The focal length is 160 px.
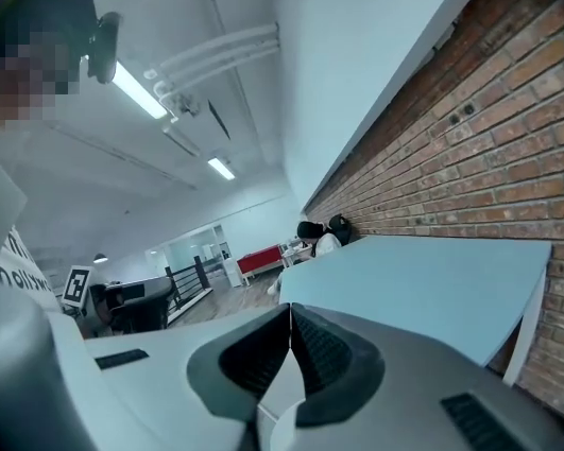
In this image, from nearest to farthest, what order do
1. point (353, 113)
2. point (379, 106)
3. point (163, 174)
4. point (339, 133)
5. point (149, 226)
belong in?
point (379, 106) < point (353, 113) < point (339, 133) < point (163, 174) < point (149, 226)

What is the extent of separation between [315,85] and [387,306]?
137.5 cm

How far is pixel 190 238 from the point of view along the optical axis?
4.77 metres

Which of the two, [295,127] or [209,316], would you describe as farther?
[209,316]

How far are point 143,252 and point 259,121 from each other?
4.99m

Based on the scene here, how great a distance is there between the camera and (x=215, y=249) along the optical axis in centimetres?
482.2

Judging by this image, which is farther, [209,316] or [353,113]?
[209,316]

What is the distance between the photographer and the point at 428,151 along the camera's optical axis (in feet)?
1.64

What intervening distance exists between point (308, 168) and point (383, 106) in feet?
4.88

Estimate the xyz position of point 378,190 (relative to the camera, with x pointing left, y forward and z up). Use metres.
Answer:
(-0.661, 0.982, 0.243)

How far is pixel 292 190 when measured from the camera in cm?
465.0

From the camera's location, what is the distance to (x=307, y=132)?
1.54 m

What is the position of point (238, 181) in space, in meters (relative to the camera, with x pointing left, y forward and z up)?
(1.361, 4.845, 1.352)

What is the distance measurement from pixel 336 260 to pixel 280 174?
13.871 feet

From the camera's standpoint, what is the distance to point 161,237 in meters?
4.52

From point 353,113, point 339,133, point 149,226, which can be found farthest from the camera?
point 149,226

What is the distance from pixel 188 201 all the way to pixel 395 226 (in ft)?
17.60

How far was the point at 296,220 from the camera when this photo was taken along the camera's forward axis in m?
4.71

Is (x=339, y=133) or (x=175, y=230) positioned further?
(x=175, y=230)

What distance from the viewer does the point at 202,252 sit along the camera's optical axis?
4795mm

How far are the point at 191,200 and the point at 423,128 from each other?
548.6cm

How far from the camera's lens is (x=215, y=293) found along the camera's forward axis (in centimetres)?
436.6

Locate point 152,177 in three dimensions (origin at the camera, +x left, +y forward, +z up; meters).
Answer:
(3.279, 3.397, 1.200)
